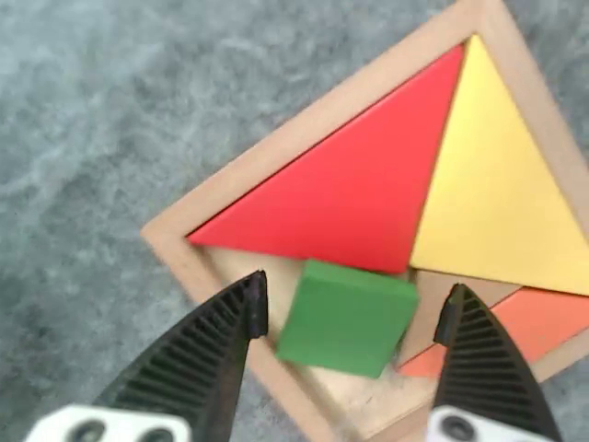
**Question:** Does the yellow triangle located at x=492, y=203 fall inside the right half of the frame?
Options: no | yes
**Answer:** yes

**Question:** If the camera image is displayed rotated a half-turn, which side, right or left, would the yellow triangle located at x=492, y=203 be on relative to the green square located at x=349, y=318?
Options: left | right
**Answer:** left

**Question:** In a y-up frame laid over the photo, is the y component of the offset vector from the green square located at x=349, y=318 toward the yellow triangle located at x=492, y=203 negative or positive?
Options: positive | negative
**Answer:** positive

